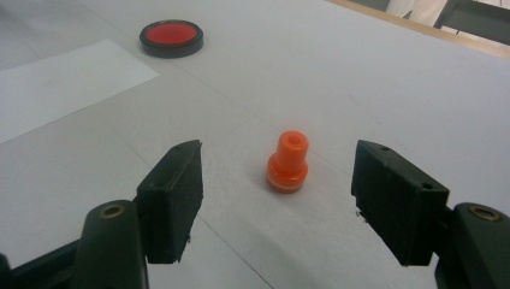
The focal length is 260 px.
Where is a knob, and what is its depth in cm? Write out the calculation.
Pixel: (286, 163)
Endpoints: (286, 193), (289, 130)
Size in pixels = √((289 - 286)² + (193 - 130)²) = 63 px
Physical size ≈ 4.1 cm
Distance from the camera = focal length · physical size / size in pixels = 260 · 4.1 / 63 = 16.9 cm
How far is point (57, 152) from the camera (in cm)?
18.5
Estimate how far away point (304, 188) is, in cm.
17.5
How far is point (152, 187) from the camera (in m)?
0.07
